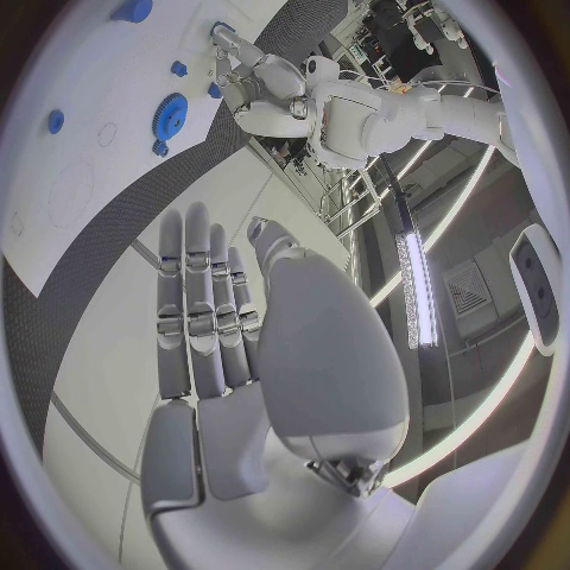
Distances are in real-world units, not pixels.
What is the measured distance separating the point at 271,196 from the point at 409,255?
3.195 ft

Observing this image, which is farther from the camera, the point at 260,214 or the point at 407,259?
the point at 260,214

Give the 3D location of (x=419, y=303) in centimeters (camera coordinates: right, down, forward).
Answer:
(52.6, 5.5, 46.9)

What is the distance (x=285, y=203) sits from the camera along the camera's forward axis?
114.2 cm

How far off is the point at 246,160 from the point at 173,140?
97.4cm

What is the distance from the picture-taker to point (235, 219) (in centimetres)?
117.9

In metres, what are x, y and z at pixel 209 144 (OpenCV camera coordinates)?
(-0.166, -0.268, 0.305)

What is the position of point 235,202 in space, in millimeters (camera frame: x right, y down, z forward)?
(-326, -492, 1112)

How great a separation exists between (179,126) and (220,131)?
19.9cm

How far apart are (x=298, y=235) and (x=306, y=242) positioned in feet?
0.240

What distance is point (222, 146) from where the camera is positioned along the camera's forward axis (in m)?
0.387

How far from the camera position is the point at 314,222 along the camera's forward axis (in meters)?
1.122

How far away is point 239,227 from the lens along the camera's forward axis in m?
1.232

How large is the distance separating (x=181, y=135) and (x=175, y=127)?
0.062 m

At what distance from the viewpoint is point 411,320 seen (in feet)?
1.554

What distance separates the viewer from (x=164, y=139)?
0.143 meters

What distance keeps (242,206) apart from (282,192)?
30.9cm

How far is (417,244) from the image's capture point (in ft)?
1.655

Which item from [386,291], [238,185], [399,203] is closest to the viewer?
[399,203]

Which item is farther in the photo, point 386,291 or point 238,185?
point 386,291

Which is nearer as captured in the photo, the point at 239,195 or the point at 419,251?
the point at 419,251

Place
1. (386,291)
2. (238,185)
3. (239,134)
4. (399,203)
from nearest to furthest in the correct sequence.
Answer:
(239,134) < (399,203) < (238,185) < (386,291)

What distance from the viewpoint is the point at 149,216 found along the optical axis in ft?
0.840
